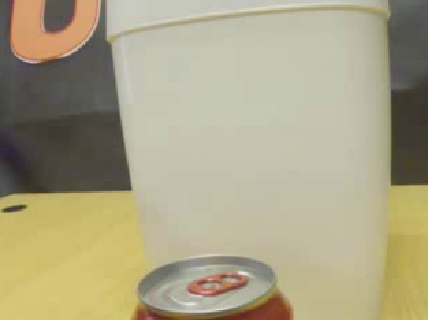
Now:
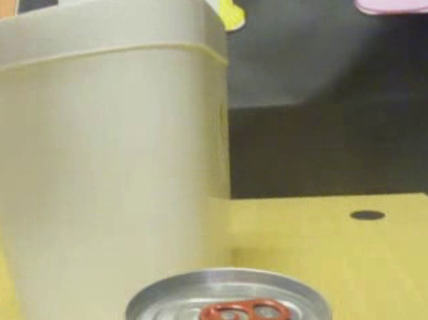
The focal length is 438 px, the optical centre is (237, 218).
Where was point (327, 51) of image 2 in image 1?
out of view
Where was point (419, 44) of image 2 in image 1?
out of view
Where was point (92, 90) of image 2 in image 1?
[272, 49]
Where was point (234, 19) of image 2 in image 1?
hidden
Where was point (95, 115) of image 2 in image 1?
[275, 76]
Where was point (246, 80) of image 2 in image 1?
hidden
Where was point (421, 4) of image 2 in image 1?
out of view
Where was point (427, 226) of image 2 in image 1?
out of view
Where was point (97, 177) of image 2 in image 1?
[275, 146]
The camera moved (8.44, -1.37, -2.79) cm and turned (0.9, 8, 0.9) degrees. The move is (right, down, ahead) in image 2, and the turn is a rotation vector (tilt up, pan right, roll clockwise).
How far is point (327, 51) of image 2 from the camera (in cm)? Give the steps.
In image 1: out of view, so can't triangulate
Depth ≈ 71.1 cm
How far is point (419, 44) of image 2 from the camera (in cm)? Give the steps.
In image 1: out of view, so can't triangulate
Depth ≈ 67.2 cm
